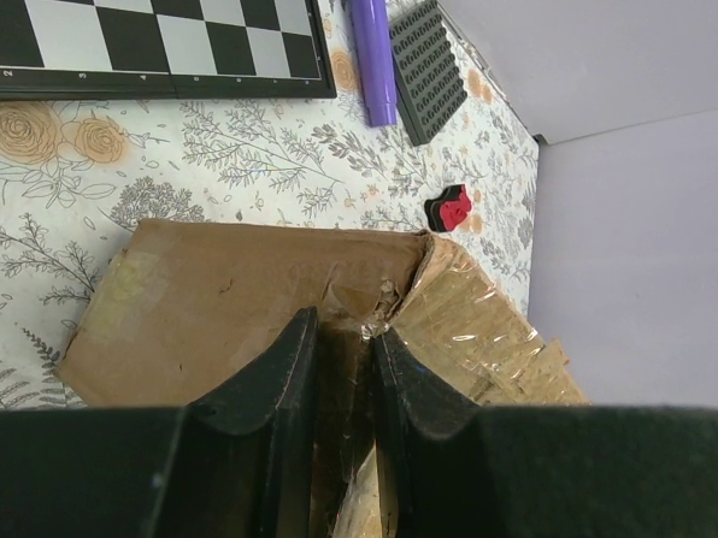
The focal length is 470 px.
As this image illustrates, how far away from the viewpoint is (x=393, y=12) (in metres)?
0.521

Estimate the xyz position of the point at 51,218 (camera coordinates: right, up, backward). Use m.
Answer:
(-0.171, 0.028, -0.257)

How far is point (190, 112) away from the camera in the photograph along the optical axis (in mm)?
327

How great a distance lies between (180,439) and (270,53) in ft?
1.227

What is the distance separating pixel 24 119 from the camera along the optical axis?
25.0 centimetres

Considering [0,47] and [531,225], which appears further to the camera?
[531,225]

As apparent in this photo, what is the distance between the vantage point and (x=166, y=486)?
0.030 meters

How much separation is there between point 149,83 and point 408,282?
0.789ft

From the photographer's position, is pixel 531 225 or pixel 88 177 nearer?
pixel 88 177

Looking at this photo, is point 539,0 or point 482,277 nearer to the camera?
point 482,277

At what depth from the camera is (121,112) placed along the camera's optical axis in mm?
289

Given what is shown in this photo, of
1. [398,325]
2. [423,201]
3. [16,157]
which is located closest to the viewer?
[398,325]

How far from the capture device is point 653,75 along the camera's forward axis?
70.1 cm

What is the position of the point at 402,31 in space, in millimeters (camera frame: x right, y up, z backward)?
(46, 249, -496)

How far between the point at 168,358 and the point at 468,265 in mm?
131

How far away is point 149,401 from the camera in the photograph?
202 mm

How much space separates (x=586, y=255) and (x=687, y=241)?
143 millimetres

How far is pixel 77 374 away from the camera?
0.245 meters

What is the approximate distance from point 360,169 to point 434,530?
0.440m

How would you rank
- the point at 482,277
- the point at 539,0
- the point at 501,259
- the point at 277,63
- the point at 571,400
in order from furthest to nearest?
the point at 501,259
the point at 539,0
the point at 277,63
the point at 571,400
the point at 482,277

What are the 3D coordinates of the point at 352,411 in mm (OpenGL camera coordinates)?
(-2, -37, -123)

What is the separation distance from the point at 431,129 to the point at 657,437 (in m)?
0.526

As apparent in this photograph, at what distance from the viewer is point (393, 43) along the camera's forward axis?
48.1cm
